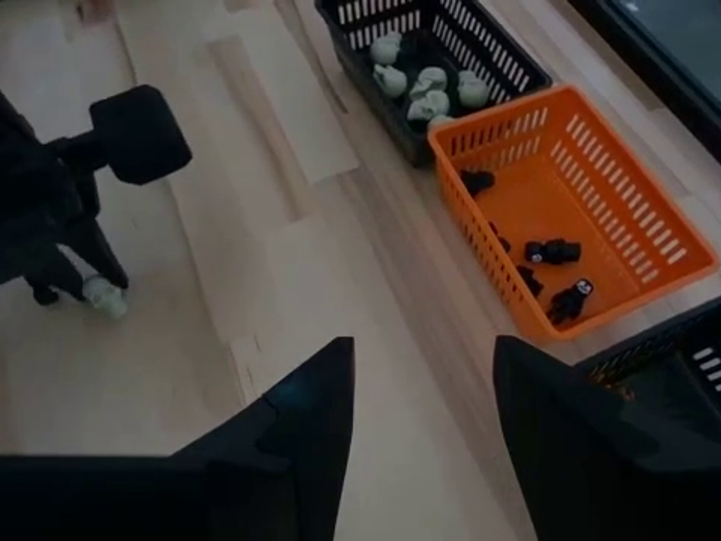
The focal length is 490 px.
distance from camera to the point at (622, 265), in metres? 0.323 m
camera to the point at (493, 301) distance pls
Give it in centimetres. 31.9 cm
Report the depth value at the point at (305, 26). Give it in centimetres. 43.9 cm
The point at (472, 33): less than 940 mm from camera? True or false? true
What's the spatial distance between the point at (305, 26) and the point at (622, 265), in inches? 13.1 in
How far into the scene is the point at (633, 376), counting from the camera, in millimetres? 291 mm
